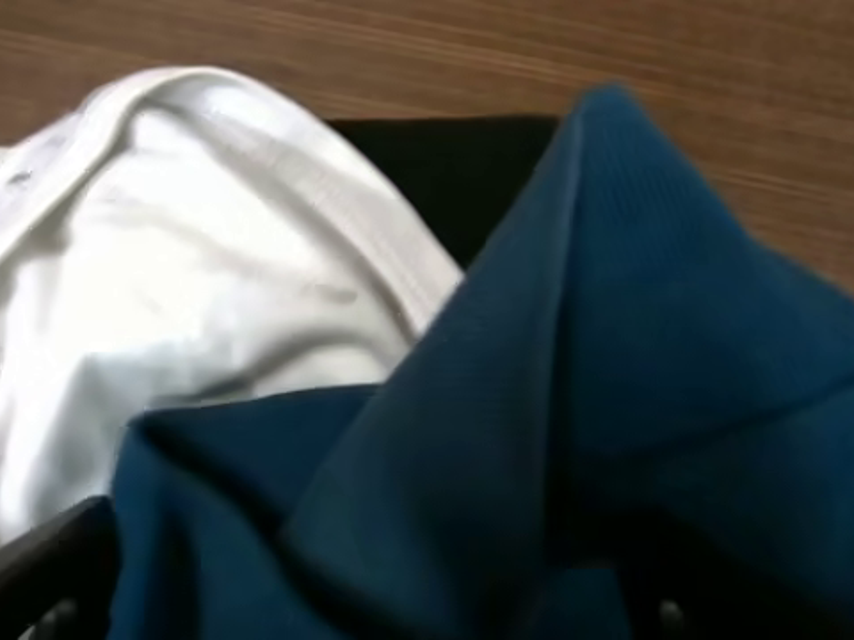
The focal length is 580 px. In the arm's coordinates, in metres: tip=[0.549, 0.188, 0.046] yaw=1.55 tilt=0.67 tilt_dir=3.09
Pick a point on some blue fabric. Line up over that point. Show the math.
Blue fabric: pixel (643, 372)
Spot straight below the gripper: (366, 518)
Gap right in the image: about 0.059 m
Gap up in the image: about 0.028 m
Image right, in the arm's axes = (cos(yaw), sin(yaw)) = (cos(1.55), sin(1.55)) = (0.021, 1.000)
Image up, in the arm's axes = (-sin(yaw), cos(yaw)) = (-1.000, 0.021)
Move = gap right * image right + gap up * image up = 0.059 * (0.021, 1.000) + 0.028 * (-1.000, 0.021) = (-0.027, 0.060) m
Target = tip + move = (0.549, 0.188) + (-0.027, 0.060) = (0.522, 0.248) m
Distance to move = sqrt((-0.027)^2 + 0.060^2) = 0.066 m
Lined up before moving (within 0.02 m)? 0.066 >= 0.02, so no
